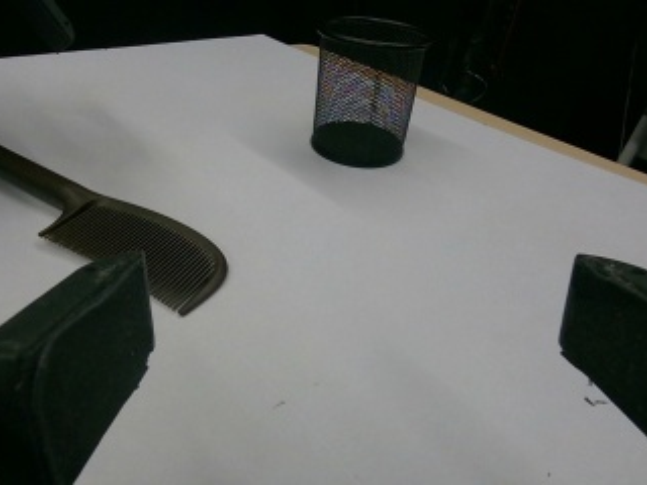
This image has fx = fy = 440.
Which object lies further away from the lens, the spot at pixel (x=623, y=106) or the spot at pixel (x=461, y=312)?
Looks like the spot at pixel (x=623, y=106).
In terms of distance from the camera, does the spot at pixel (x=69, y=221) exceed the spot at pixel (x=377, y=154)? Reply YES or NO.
NO
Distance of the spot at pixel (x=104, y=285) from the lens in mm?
Close to 73 mm.
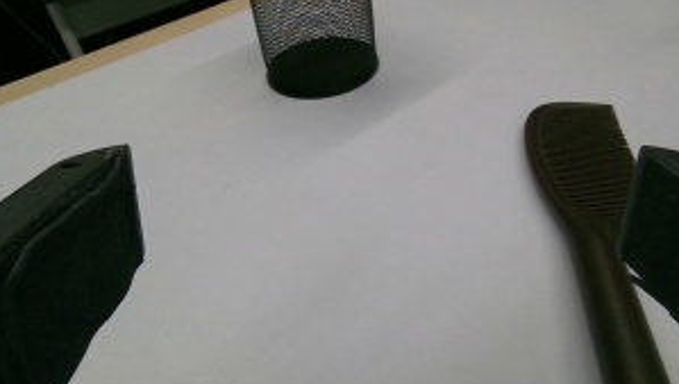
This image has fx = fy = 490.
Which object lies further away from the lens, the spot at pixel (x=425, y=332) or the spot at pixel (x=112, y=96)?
Looks like the spot at pixel (x=112, y=96).
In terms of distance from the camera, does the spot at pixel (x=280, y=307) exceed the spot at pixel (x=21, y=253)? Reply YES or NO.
YES
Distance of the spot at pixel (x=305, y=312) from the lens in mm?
Close to 207 mm.
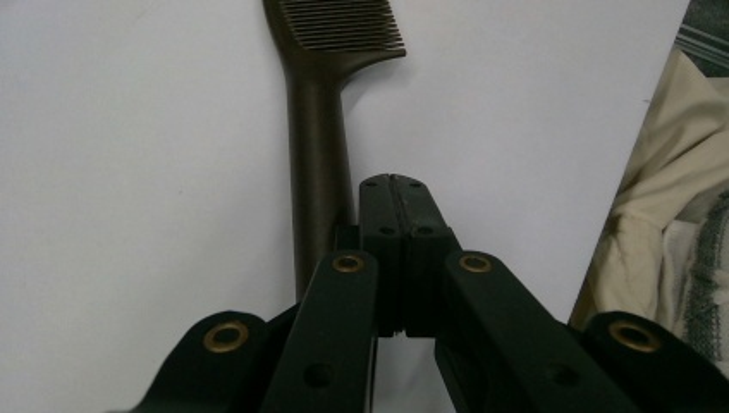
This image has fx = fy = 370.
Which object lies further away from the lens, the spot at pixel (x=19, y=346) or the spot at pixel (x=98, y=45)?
Looks like the spot at pixel (x=98, y=45).
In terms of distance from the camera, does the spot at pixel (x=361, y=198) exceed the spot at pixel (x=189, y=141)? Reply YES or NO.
NO
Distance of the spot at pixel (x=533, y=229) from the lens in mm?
Close to 124 mm.
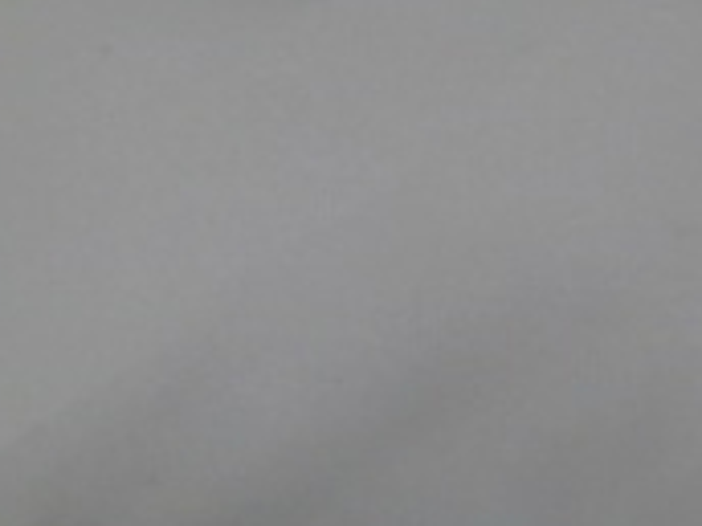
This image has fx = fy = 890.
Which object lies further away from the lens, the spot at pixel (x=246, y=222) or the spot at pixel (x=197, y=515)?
Looks like the spot at pixel (x=246, y=222).
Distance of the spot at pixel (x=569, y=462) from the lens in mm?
Close to 163 mm.
